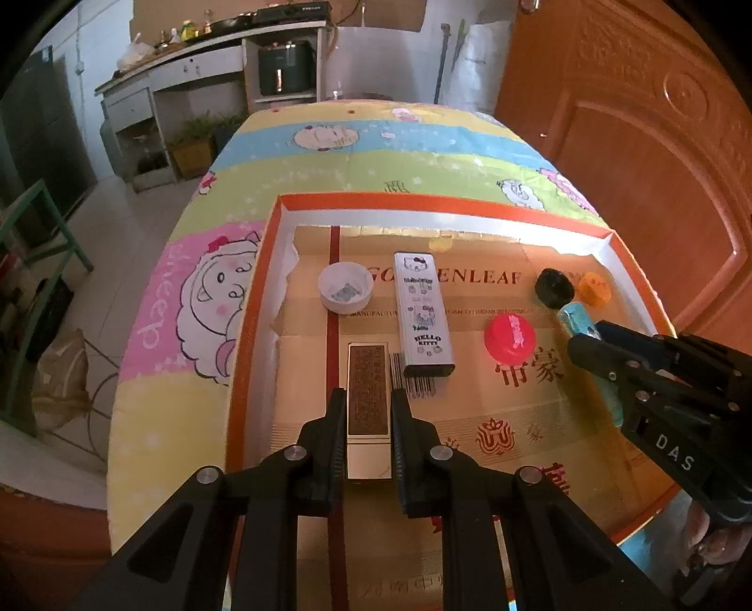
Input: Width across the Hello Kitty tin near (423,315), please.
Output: 2.6 centimetres
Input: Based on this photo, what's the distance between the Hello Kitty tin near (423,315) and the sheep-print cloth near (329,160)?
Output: 22.3 centimetres
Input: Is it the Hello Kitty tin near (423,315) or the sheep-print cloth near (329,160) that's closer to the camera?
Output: The Hello Kitty tin
